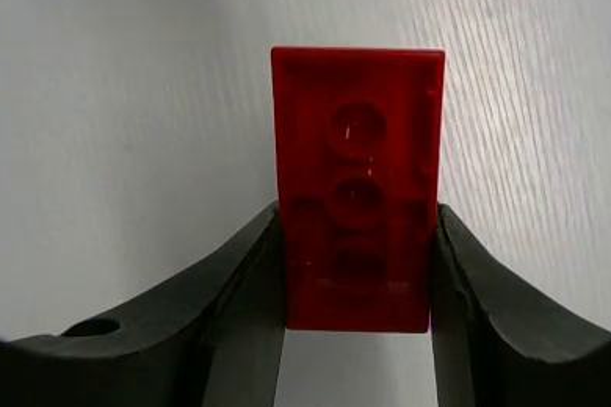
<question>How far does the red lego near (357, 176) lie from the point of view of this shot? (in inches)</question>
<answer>I'd estimate 5.0 inches.</answer>
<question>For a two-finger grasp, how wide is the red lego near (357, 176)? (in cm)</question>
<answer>I'd say 3.3 centimeters.</answer>
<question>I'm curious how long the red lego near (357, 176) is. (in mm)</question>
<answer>Looks like 61 millimeters.</answer>
